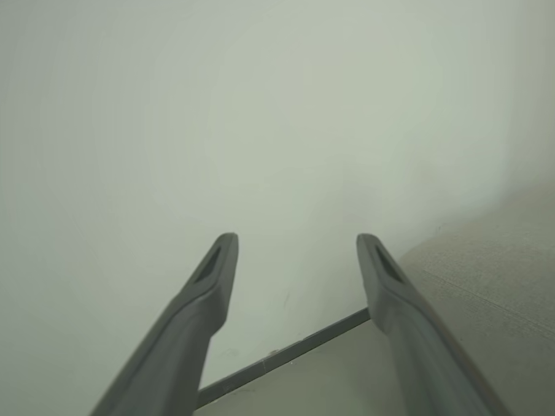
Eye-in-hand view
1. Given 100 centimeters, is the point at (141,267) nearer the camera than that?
yes
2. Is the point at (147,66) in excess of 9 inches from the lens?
yes
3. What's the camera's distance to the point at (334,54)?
The camera is 67.2 centimeters from the point at (334,54).
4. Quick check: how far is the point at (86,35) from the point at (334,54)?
Roughly 48.0 centimeters in a straight line.
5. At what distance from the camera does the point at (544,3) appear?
Depth: 87.1 centimeters.
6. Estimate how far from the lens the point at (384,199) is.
About 81.3 centimeters.
